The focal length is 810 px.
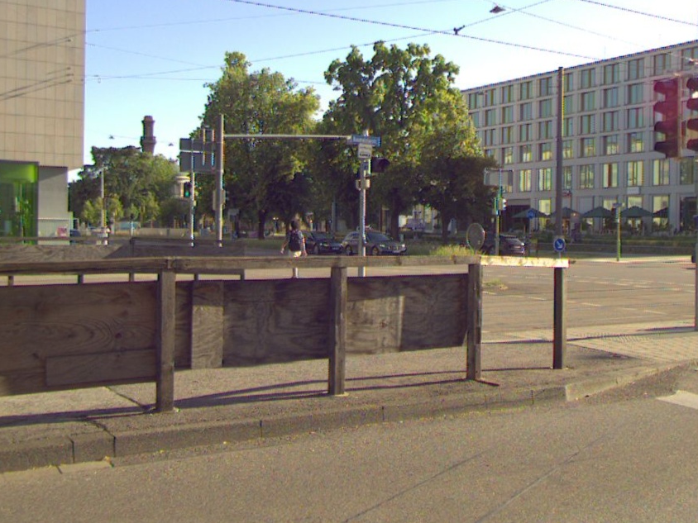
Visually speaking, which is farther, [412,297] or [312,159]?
[312,159]

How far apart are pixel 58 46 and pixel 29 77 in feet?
6.54

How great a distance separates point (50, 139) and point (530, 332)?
32.6 m

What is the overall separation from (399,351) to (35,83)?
33.9m

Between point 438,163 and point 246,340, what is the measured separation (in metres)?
55.7

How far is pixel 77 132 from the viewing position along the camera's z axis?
38.6m

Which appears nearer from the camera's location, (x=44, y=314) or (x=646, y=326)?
(x=44, y=314)

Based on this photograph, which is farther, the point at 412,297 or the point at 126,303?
the point at 412,297

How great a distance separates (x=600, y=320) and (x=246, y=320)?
25.0 feet

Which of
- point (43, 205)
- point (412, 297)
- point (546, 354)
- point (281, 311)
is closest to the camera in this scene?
point (281, 311)

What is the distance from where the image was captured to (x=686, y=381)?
25.8 ft

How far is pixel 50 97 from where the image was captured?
37.9 meters

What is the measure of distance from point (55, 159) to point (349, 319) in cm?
3475

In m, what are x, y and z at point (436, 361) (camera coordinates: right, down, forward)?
(0.84, 0.93, 8.00)

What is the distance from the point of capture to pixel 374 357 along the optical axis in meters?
8.31

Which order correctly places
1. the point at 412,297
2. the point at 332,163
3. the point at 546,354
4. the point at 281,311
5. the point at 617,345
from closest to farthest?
the point at 281,311 < the point at 412,297 < the point at 546,354 < the point at 617,345 < the point at 332,163

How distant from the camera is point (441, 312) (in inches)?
283

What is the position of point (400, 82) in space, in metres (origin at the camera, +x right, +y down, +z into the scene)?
(4.22, -14.26, 66.89)

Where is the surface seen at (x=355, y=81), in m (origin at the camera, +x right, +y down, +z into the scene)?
(0.50, -14.38, 66.91)

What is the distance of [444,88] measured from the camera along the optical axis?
2717 inches

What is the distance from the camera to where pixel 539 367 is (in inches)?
302

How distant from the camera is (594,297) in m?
16.5

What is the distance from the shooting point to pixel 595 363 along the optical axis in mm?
8147
